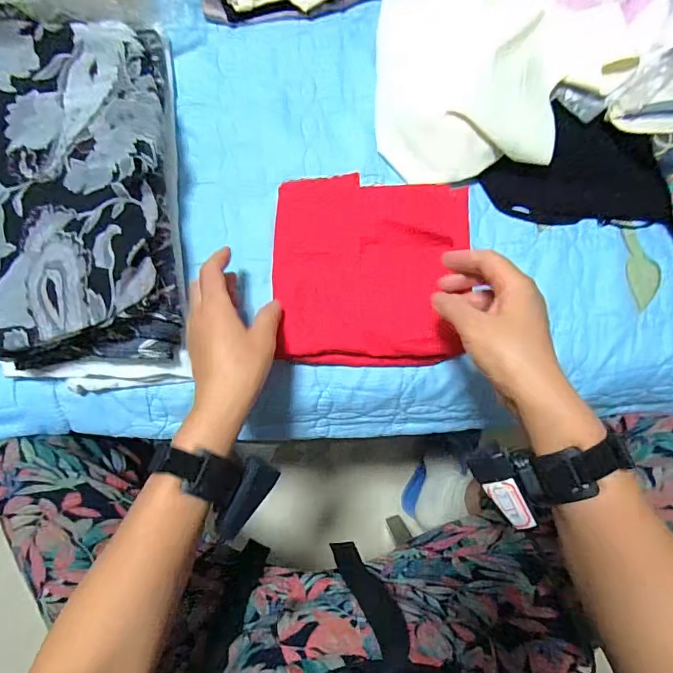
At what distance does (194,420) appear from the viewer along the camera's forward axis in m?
0.34

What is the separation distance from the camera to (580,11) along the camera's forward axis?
1.652 feet

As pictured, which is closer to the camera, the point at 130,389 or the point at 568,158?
the point at 130,389

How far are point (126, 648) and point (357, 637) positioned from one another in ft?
0.56

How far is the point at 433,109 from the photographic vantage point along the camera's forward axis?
1.640ft

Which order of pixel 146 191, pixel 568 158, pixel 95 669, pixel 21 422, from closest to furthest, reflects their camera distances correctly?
pixel 95 669
pixel 146 191
pixel 21 422
pixel 568 158

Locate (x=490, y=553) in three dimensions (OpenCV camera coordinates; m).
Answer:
(0.162, 0.234, 0.460)

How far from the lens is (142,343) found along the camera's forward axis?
0.42 metres

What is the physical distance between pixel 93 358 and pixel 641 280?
1.834 ft

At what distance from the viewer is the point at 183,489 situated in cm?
31.4

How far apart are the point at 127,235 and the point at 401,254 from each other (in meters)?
0.26

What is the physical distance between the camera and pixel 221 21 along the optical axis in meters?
0.56

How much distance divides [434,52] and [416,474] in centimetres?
71.0

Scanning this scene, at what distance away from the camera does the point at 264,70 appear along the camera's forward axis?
0.55m

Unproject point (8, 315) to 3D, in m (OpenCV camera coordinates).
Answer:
(-0.289, -0.015, 0.389)

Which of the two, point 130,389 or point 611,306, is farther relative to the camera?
point 611,306

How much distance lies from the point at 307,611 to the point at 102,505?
9.54 inches

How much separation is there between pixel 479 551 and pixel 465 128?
1.424 ft

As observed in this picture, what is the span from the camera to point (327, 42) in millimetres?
560

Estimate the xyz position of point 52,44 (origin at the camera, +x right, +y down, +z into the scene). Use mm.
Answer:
(-267, -264, 461)

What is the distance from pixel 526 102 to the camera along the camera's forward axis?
1.653 ft

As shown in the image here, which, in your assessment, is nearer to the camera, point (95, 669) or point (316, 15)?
point (95, 669)

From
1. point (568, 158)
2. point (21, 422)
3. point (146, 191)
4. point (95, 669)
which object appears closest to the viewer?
point (95, 669)
